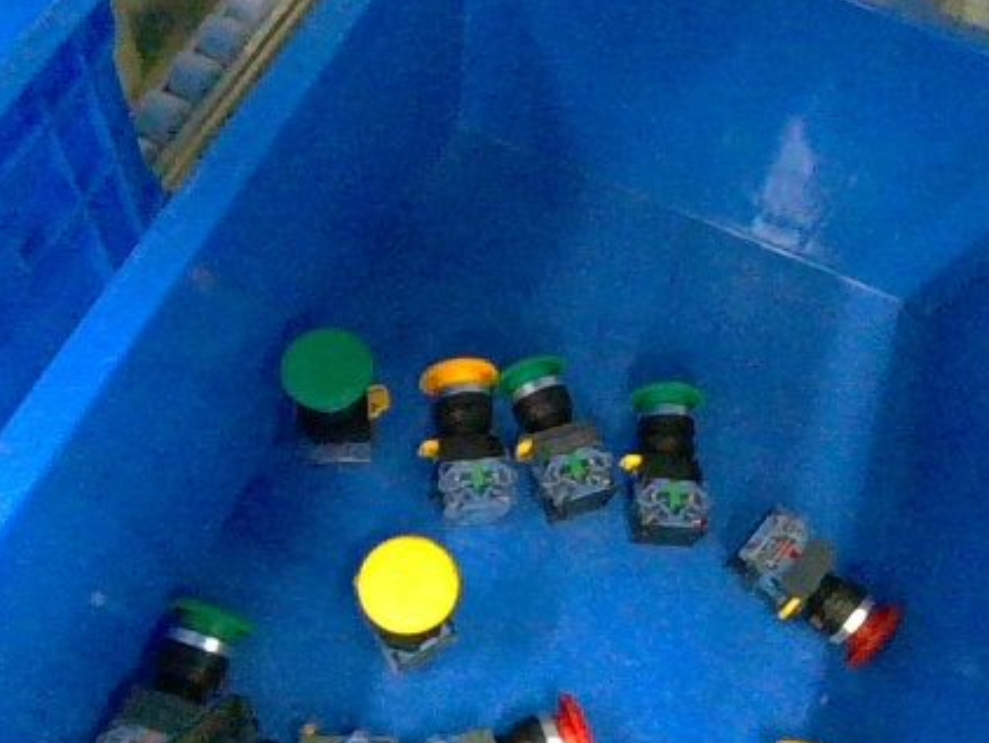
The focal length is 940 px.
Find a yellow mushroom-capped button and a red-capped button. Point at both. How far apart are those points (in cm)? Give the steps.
Yellow mushroom-capped button: pixel (406, 587), depth ≈ 33.9 cm
Red-capped button: pixel (577, 734), depth ≈ 35.9 cm
Gap across the image ≈ 8.6 cm
Depth gap = 35.9 − 33.9 = 2.0 cm
Distance = √(gap across the image² + depth gap²) = √(8.6² + 2.0²) = 8.8 cm
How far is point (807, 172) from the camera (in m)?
0.48
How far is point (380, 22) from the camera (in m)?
0.36
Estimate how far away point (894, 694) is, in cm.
38.0
